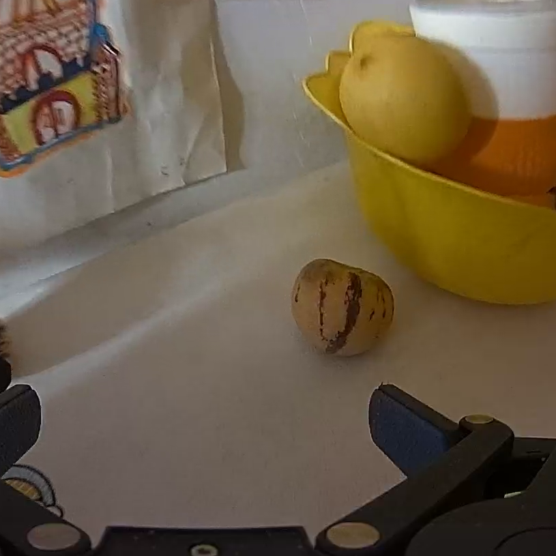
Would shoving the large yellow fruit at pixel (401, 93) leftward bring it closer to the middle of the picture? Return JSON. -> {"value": "yes"}
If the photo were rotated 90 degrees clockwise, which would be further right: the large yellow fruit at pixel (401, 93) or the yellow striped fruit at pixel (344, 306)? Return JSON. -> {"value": "the large yellow fruit"}
